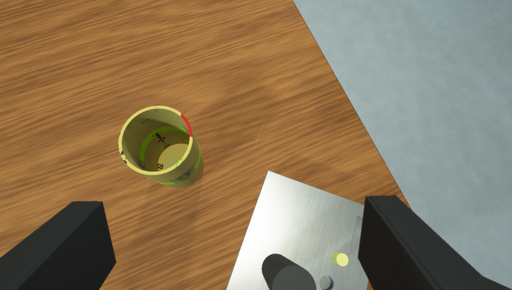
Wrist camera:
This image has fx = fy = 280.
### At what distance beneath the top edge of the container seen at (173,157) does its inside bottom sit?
about 6.2 cm

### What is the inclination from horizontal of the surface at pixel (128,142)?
about 90°

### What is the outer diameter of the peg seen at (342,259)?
about 0.7 cm

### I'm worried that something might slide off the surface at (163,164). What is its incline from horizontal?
about 0°

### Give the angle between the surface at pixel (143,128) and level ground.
about 89°

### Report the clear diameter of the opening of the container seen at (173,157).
about 3.8 cm

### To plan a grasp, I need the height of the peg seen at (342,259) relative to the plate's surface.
about 1.1 cm

